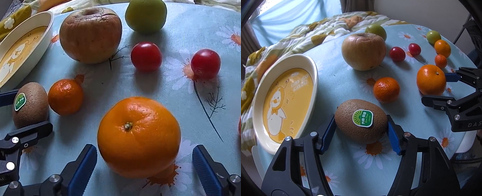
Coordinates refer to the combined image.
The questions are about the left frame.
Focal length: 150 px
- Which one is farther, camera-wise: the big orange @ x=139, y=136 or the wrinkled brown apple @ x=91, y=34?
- Measured from the camera, the farther of the big orange @ x=139, y=136 and the wrinkled brown apple @ x=91, y=34 is the wrinkled brown apple.
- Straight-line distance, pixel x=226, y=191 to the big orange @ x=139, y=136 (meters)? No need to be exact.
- The distance separating pixel x=226, y=191 and the big orange @ x=139, y=136 is roughly 0.06 meters.
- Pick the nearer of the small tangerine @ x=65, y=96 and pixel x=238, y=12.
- In the depth comparison of the small tangerine @ x=65, y=96 and pixel x=238, y=12, the closer one is the small tangerine @ x=65, y=96.
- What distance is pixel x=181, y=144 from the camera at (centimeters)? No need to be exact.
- Looking through the camera, pixel x=181, y=144 is about 12 centimeters away.
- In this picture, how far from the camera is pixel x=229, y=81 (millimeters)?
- The distance between the lens and pixel x=229, y=81 is 131 millimeters.
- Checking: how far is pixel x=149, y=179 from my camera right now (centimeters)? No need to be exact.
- Measured from the camera, pixel x=149, y=179 is 11 centimeters away.
